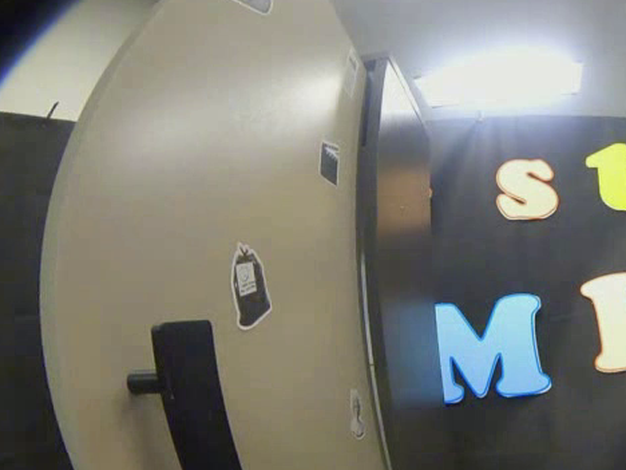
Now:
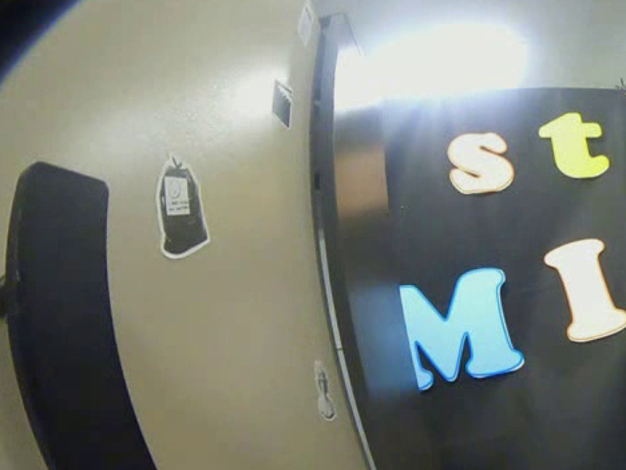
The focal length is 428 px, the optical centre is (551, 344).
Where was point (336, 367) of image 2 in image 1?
[369, 391]
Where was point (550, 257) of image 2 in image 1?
[586, 288]
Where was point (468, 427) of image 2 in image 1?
[490, 442]
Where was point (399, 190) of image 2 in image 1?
[444, 212]
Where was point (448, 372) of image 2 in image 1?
[478, 389]
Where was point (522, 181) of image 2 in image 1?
[565, 210]
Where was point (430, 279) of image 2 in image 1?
[468, 298]
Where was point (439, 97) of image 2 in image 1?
[491, 119]
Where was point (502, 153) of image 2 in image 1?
[548, 180]
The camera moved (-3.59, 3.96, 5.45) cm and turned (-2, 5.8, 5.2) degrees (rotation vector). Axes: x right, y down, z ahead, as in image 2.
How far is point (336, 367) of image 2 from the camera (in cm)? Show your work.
Same point in image 1: (369, 391)
Lens distortion: too large to triangulate
Estimated depth ≈ 34.2 cm
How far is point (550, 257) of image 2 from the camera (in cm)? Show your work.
Same point in image 1: (586, 288)
Lens distortion: too large to triangulate
Estimated depth ≈ 112.7 cm
